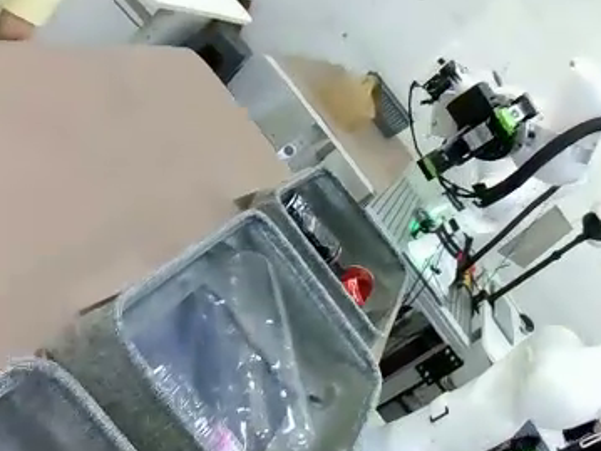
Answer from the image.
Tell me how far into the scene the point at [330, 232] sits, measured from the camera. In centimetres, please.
approx. 96.2 cm
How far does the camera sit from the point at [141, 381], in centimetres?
approx. 34.1 cm
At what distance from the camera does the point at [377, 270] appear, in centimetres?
approx. 95.7 cm
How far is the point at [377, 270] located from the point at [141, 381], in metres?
approx. 0.654 m
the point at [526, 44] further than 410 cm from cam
nope
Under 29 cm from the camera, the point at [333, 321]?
nope
